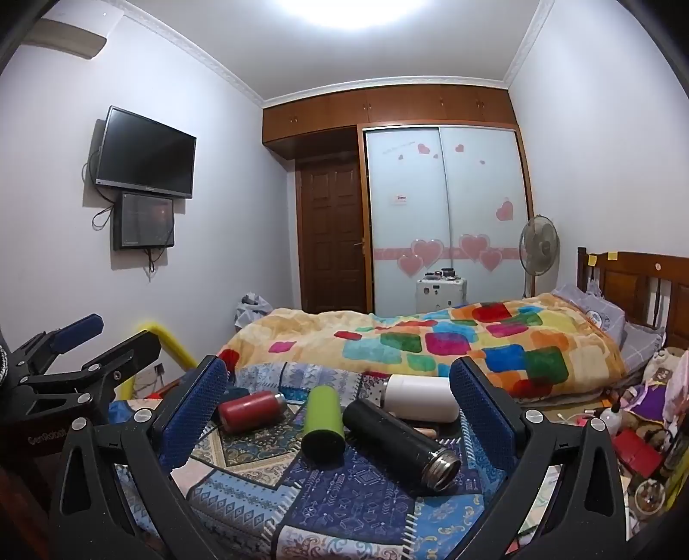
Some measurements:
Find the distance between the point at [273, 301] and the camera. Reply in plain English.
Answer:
It's 8.9 feet away.
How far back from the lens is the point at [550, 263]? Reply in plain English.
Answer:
About 4.8 feet from the camera.
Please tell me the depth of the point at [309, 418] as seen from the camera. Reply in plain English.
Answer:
Around 1.2 feet.
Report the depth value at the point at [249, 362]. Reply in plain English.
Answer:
Approximately 2.8 feet.
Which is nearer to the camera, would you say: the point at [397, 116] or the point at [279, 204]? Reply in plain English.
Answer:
The closer one is the point at [397, 116].
